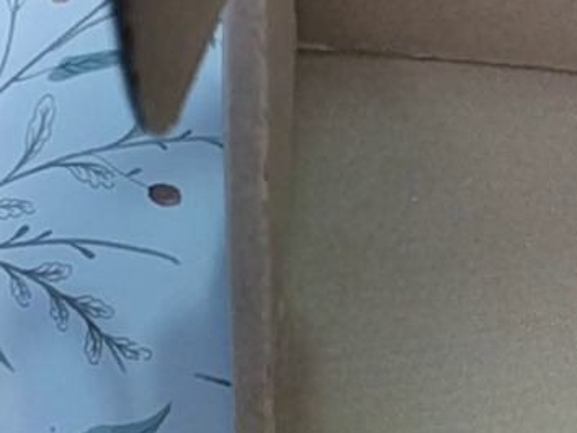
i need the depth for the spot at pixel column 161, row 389 The camera is 12.7 centimeters from the spot at pixel column 161, row 389.
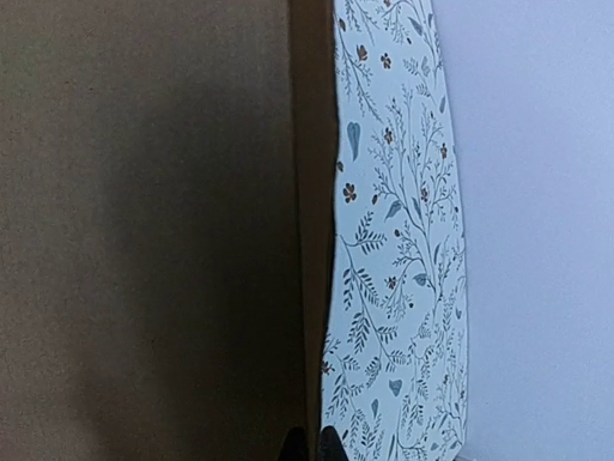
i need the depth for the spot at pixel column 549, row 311 The camera is 46.1 centimeters from the spot at pixel column 549, row 311.
